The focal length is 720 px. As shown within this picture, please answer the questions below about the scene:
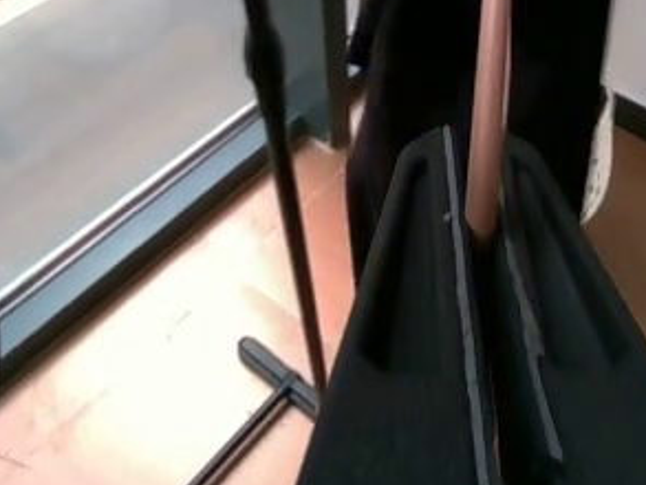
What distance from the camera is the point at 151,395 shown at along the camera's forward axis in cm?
129.6

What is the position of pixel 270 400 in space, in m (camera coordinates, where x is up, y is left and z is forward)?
(-0.267, 0.085, 1.265)

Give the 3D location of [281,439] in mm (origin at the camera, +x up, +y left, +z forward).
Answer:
(-327, 65, 1236)

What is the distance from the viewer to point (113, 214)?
1391mm

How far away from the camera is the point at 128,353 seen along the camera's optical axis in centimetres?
134.5

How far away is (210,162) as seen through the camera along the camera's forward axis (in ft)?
4.892

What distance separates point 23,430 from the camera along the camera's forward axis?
127.4 centimetres

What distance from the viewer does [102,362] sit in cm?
133.6

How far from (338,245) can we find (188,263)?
0.969ft

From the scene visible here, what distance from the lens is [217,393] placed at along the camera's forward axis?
129.1cm

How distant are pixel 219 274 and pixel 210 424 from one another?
29.7 cm

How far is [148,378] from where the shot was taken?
1.315m

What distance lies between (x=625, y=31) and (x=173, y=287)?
102.9 cm

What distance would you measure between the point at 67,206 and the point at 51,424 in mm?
366

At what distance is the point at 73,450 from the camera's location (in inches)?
49.19

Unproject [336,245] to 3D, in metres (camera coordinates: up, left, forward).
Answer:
(-0.004, -0.031, 1.469)
